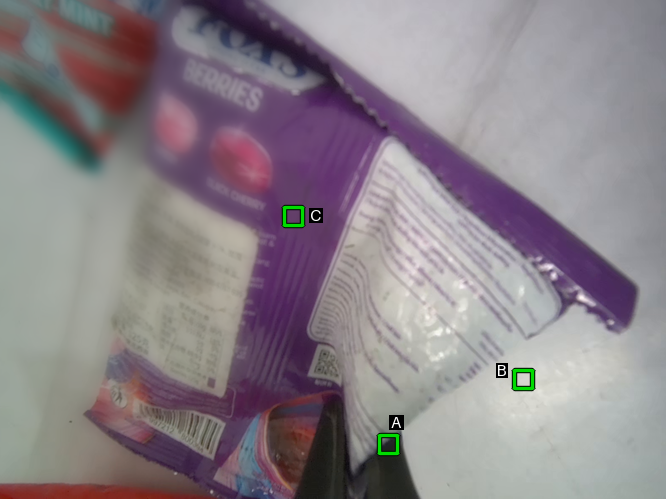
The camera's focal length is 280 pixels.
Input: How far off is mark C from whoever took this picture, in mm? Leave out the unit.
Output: 70
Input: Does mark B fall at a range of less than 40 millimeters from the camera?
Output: No
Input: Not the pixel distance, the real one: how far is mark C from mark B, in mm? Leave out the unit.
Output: 89
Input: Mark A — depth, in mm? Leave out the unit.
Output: 61
